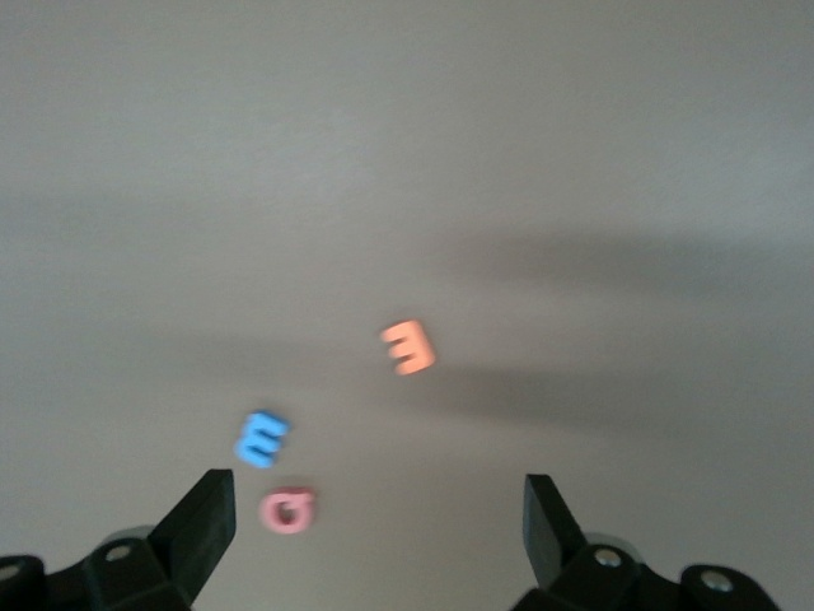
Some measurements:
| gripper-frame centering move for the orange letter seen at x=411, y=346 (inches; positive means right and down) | [0.4, -1.1] |
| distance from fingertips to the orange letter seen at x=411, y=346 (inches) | 5.9 |
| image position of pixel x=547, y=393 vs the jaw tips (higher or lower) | higher |
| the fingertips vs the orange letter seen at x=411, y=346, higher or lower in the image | lower |
